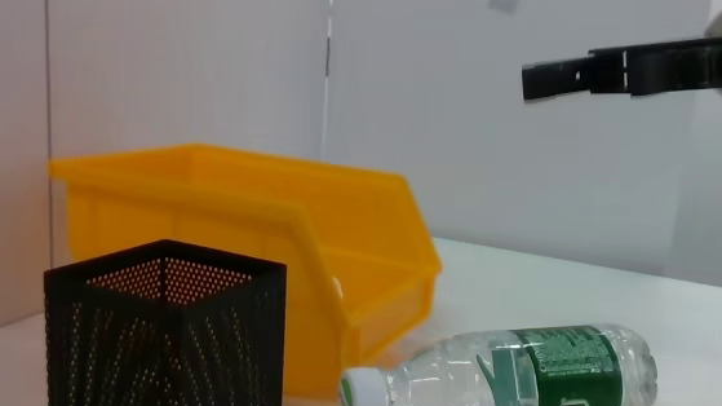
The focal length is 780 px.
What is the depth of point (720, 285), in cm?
249.0
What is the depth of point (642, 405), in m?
0.449
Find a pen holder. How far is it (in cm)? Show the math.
Pixel: (168, 395)
Opposite edges: (48, 388), (282, 388)
Apparent size = 282 - 48 = 234 px
True size ≈ 9.8 cm
Distance from the camera = focal length * true size / apparent size = 780 * 9.8 / 234 = 32.7 cm
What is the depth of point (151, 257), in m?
0.378
